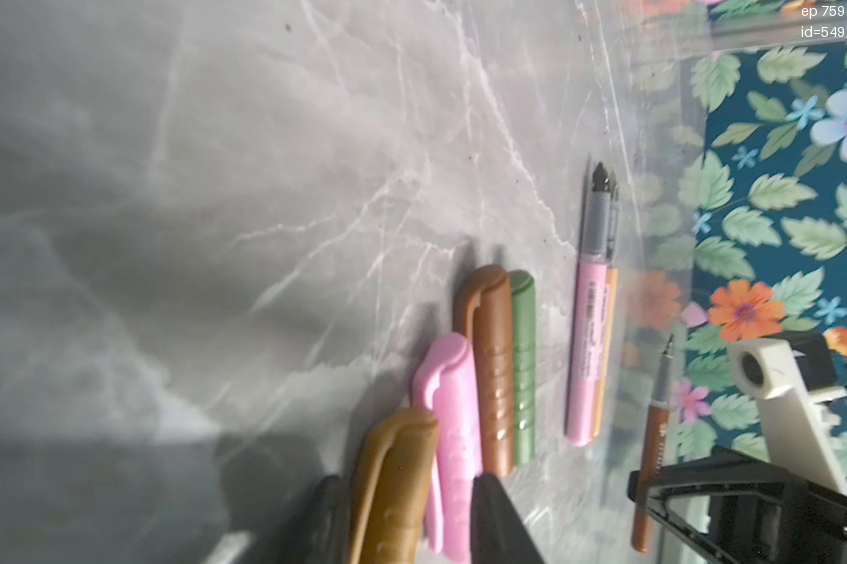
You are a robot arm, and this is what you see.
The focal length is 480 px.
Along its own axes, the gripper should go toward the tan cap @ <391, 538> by 0.3 cm to the left and 0.8 cm down.
